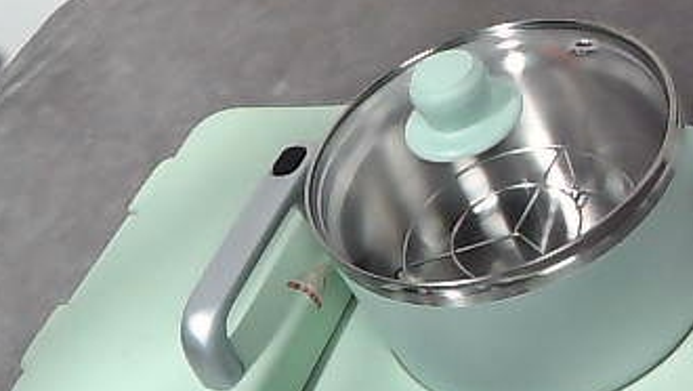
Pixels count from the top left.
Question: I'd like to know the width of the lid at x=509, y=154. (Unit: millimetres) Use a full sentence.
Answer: The lid at x=509, y=154 is approximately 101mm in width.

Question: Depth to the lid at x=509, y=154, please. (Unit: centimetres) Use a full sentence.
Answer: Looking through the camera, the lid at x=509, y=154 is about 39.4cm away.

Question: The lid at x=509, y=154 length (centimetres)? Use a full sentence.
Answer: At full length, the lid at x=509, y=154 measures close to 15.1cm.

